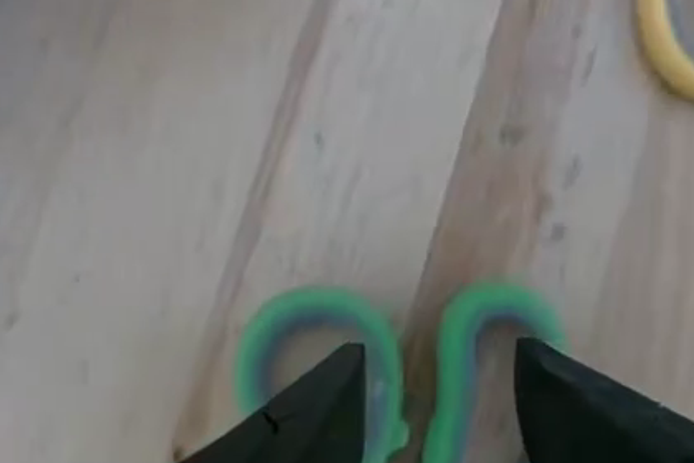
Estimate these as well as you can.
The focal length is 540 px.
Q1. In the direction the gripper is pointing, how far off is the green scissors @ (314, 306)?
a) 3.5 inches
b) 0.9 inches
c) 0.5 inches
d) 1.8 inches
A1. b

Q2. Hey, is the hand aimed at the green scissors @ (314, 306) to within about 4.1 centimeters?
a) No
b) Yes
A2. b

